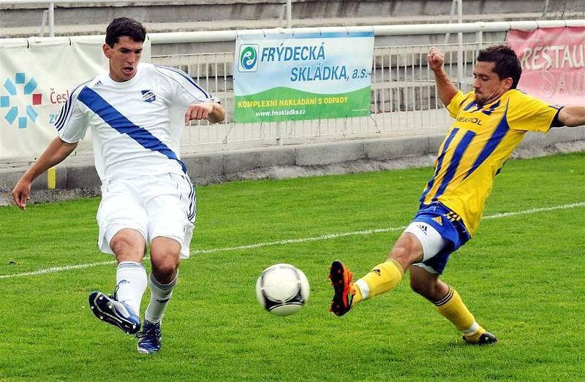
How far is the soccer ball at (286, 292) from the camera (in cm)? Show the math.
Edge pixels: (255, 289), (310, 289)
True span: about 28.4 cm
Apparent span = 310 - 255 = 55 px
Focal length: about 2240 px
Depth = focal length * true span / apparent span = 2240 * 28.4 / 55 = 1156.7 cm
